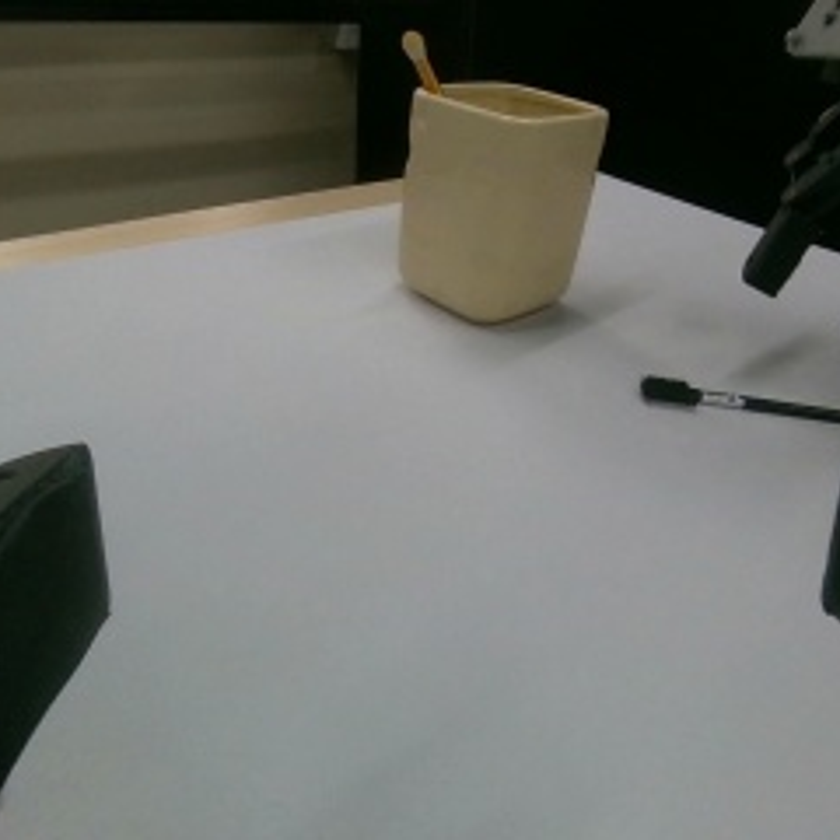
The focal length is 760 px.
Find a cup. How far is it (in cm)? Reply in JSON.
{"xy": [505, 138], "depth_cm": 35.9}
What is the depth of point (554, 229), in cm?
40.2
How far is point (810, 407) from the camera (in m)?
0.366
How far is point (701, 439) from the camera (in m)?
0.342
